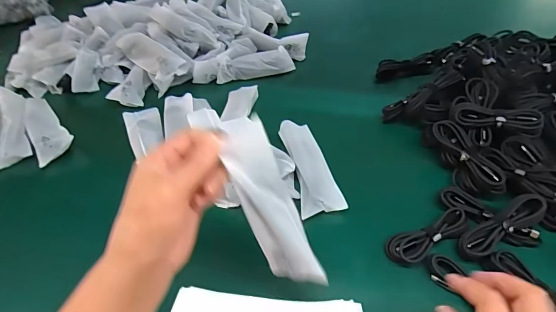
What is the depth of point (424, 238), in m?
0.430
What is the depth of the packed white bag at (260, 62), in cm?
68.6
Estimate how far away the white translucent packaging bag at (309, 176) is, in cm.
50.8
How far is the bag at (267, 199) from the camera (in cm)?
32.1
